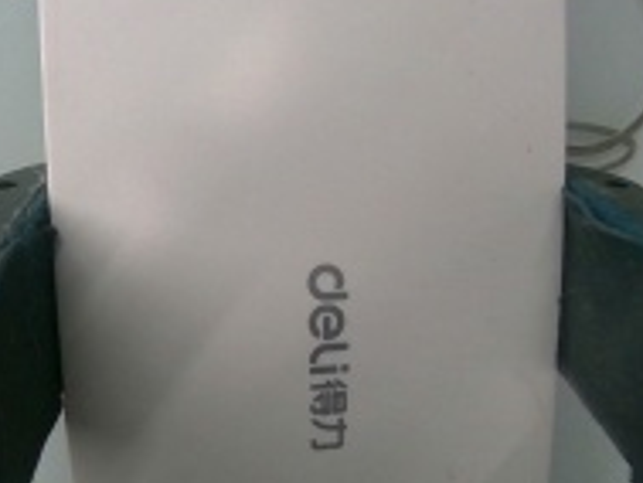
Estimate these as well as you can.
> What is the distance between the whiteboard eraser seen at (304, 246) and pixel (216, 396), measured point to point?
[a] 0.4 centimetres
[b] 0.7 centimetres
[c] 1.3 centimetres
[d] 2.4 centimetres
d
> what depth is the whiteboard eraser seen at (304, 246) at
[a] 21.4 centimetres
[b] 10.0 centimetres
b
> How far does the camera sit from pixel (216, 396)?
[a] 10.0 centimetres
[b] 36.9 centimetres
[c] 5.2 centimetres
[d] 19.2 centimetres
a
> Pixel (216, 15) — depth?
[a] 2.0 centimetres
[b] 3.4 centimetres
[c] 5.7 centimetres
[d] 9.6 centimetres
d
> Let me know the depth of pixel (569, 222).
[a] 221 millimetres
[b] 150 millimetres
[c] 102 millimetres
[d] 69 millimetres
c
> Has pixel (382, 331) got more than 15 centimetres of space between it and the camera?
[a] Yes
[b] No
b
